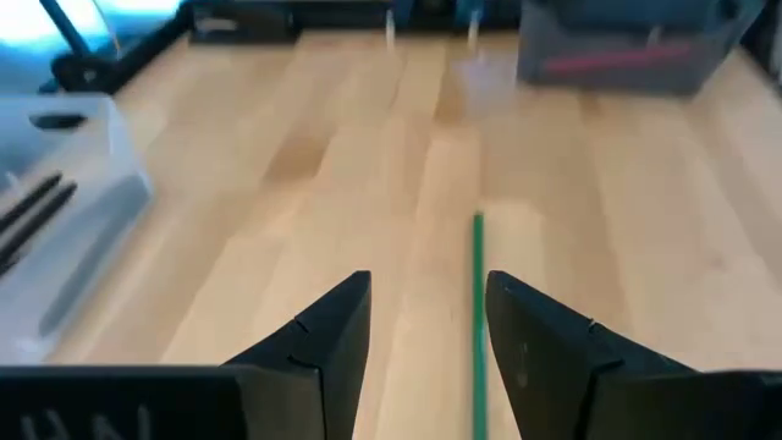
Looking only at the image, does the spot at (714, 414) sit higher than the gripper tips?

No.

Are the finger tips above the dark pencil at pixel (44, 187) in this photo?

No.

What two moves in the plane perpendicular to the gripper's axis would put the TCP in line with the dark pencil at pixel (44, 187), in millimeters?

It's 318 mm to the left and 32 mm down.

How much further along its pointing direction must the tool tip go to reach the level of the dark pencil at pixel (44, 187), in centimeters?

Around 23.6 cm to go.

